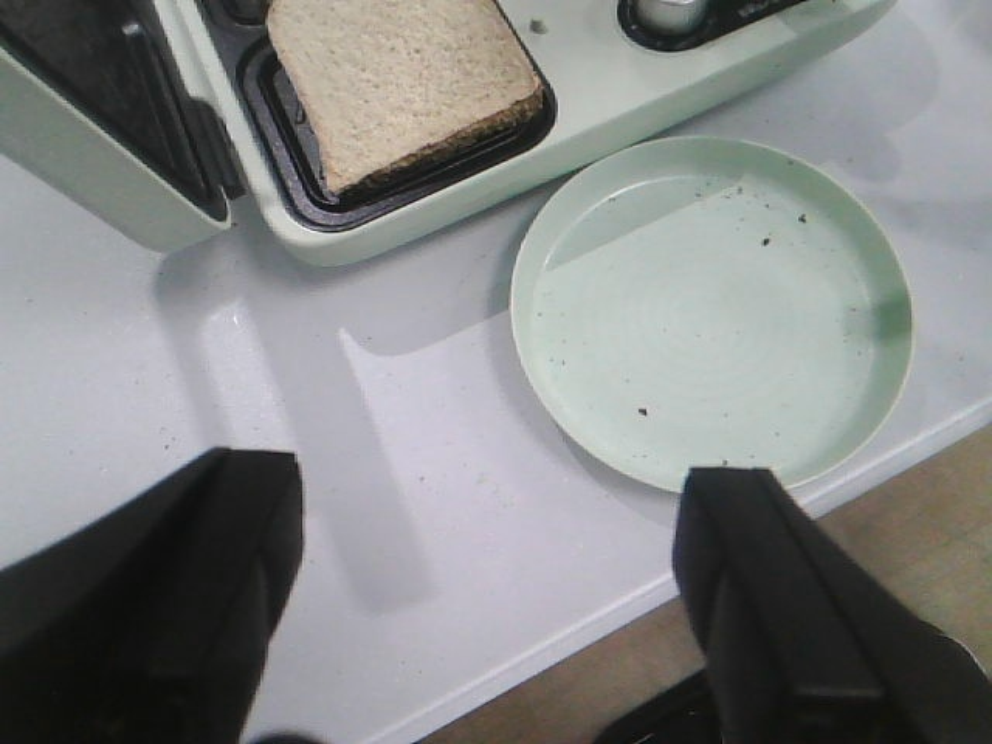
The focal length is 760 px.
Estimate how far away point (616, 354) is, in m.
0.37
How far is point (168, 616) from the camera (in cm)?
7.9
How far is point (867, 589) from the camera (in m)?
0.08
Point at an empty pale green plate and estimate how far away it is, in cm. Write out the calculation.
Location: (713, 310)
Endpoints: (512, 321), (910, 305)
Apparent size = √((910 − 512)² + (321 − 305)²) = 398 px
Physical size ≈ 18.3 cm
Depth = focal length × physical size / apparent size = 760 × 18.3 / 398 = 34.9 cm
